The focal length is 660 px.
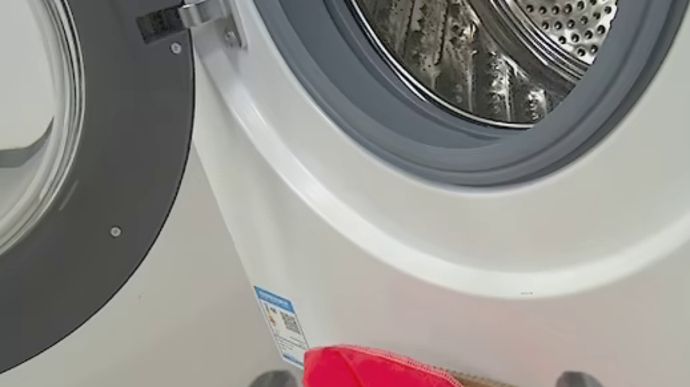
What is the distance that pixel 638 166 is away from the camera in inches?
14.23

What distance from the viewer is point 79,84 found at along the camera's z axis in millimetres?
497

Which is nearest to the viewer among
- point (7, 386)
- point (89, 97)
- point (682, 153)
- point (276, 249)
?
point (682, 153)

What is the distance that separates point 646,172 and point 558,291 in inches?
4.05

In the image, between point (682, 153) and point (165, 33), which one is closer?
point (682, 153)

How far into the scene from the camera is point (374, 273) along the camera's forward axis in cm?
55.9

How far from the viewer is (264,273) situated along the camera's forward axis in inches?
27.90

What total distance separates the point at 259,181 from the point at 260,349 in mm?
308

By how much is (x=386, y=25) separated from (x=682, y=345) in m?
0.351

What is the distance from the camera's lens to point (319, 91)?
0.531m

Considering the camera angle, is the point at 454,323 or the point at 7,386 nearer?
the point at 454,323

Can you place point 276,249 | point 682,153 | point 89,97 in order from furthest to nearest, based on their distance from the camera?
point 276,249, point 89,97, point 682,153

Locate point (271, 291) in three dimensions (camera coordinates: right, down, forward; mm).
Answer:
(-83, 109, 724)

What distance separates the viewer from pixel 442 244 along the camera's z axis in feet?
1.661

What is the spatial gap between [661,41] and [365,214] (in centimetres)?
28.7

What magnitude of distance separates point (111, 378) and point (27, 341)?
0.372m

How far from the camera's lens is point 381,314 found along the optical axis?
0.583m

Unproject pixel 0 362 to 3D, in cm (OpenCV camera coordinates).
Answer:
(-27.0, 13.3, 52.0)

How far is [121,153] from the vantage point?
528 mm

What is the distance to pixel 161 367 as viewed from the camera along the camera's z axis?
0.866 metres

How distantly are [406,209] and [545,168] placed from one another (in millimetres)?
136

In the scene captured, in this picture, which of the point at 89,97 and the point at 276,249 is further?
the point at 276,249

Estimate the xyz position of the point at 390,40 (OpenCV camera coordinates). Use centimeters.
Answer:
(3.8, -12.7, 57.2)
